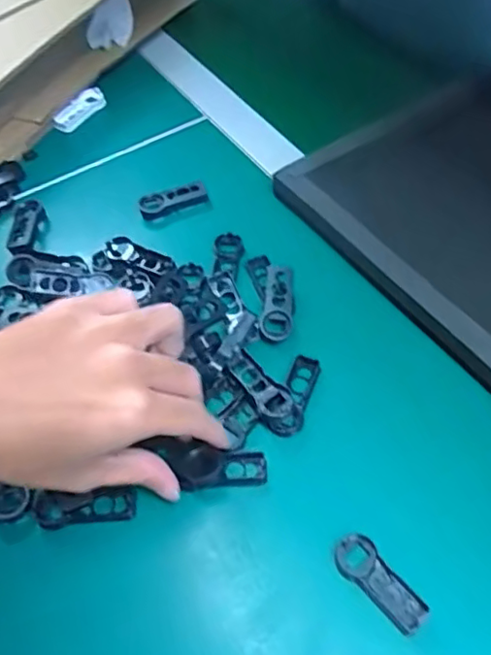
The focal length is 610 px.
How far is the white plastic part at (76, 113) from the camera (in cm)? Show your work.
Edges: (55, 129), (102, 92)
Actual size ≈ 5.6 cm
Size in pixels = √((102 − 55)² + (129 − 92)²) = 60 px
Distance = focal length × actual size / size in pixels = 610 × 5.6 / 60 = 56.9 cm
